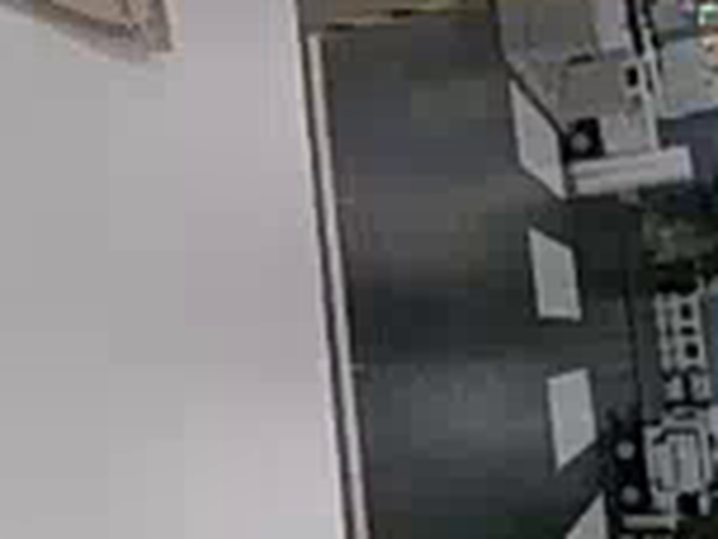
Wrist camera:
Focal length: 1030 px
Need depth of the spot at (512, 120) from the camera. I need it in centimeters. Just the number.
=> 676
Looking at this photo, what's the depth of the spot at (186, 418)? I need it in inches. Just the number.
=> 17
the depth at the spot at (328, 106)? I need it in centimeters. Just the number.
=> 326
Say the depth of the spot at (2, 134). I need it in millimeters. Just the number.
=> 327
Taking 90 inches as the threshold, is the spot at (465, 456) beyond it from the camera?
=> yes
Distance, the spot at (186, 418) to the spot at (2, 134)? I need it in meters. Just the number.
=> 0.15
